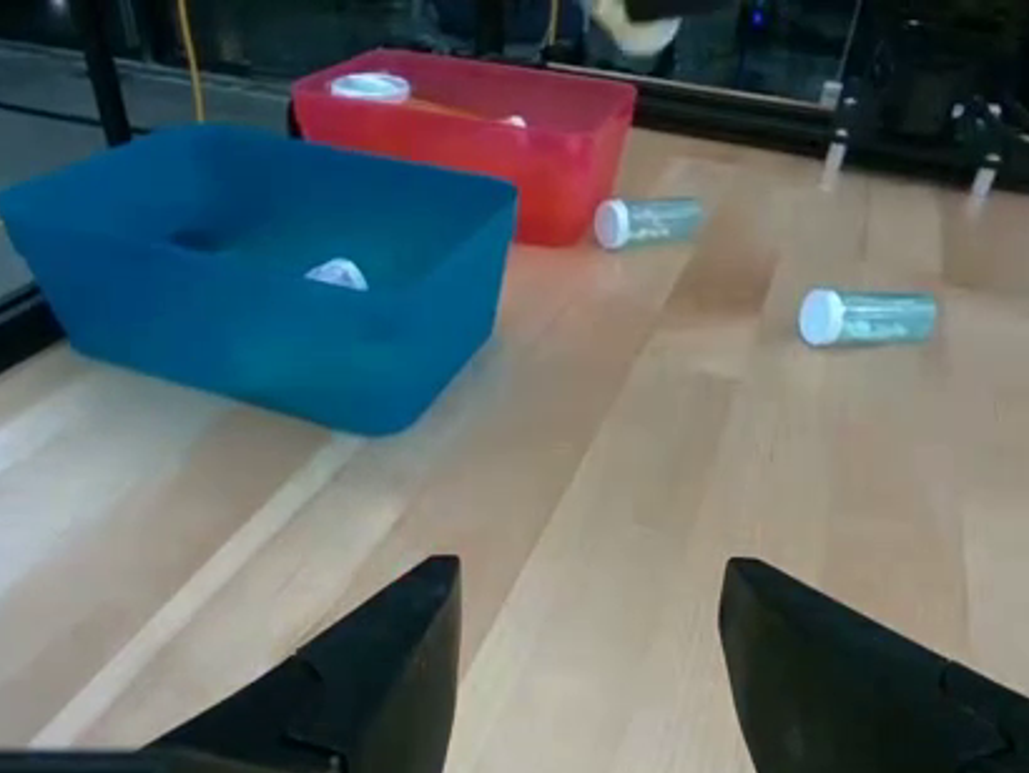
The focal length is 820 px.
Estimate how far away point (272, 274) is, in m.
0.281
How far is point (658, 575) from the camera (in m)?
0.269
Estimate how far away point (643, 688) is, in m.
0.231
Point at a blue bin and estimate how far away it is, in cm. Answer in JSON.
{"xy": [141, 289], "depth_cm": 31.2}
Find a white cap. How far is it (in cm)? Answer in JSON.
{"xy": [821, 317], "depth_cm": 39.1}
